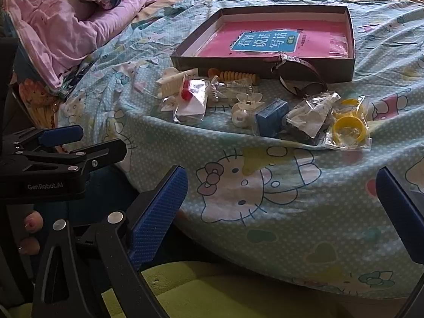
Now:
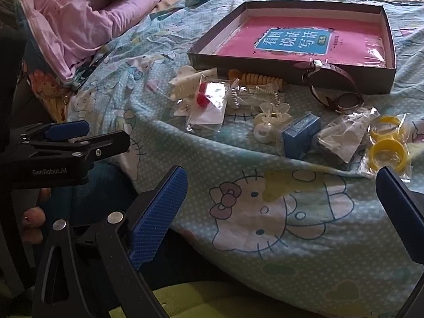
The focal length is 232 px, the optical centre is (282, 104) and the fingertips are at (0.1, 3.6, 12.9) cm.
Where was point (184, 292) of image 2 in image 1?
[176, 270]
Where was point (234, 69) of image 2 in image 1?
[213, 68]
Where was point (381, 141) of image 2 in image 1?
[342, 118]
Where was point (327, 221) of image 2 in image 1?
[299, 186]
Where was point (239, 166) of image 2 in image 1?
[221, 147]
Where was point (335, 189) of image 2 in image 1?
[304, 160]
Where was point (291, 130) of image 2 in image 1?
[263, 112]
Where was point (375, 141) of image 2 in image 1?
[337, 119]
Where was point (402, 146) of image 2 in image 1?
[360, 122]
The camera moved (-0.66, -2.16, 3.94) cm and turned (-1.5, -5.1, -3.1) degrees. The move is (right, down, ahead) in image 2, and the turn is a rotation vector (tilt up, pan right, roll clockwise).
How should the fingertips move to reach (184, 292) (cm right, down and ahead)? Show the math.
Same point in image 1: (176, 270)
Lens distortion: too large to triangulate
Estimated depth: about 15.8 cm
Right of the camera: about -9.8 cm
Down from the camera: about 18.8 cm
Offset = (right, down, depth) - fingertips = (-9.8, 18.8, 15.8) - (0.1, 3.6, 12.9) = (-9.9, 15.2, 2.9) cm
Between the fingers? no
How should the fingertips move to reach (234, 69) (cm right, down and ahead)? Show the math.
Same point in image 1: (213, 68)
Lens distortion: small
With the camera's turn undone = (213, 68) rotated by (1.5, 5.1, 3.1) degrees = (237, 60)
Shift in y = 60 - 69 = -9 px, too small to triangulate
Estimated depth: about 32.1 cm
Right of the camera = (x - centre x) * depth / focal length = (234 - 282) * 32.1 / 232 = -6.6 cm
Down from the camera = (y - centre y) * depth / focal length = (69 - 104) * 32.1 / 232 = -4.8 cm
Offset = (right, down, depth) - fingertips = (-6.6, -4.8, 32.1) - (0.1, 3.6, 12.9) = (-6.7, -8.4, 19.2) cm
Between the fingers? no
